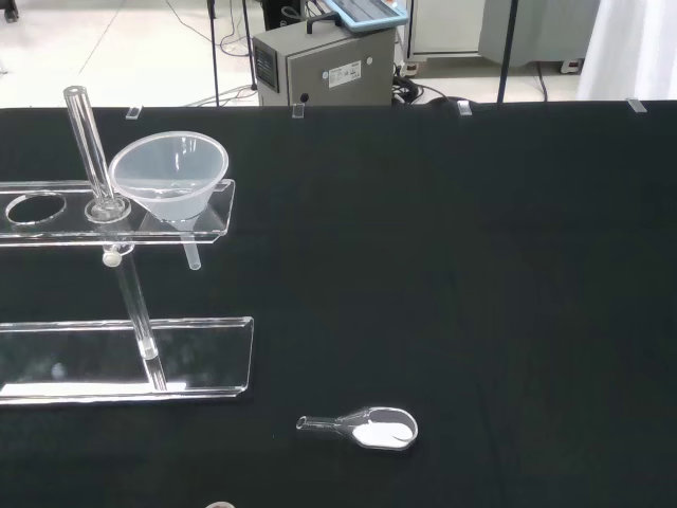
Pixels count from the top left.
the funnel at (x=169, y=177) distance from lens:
53 cm.
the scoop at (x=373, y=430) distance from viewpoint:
57 cm.
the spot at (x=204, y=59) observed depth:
271 cm.
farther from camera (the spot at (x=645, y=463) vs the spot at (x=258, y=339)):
The spot at (x=258, y=339).
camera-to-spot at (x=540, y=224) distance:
81 cm.
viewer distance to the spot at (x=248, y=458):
56 cm.
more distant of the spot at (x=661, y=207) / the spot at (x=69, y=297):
The spot at (x=661, y=207).
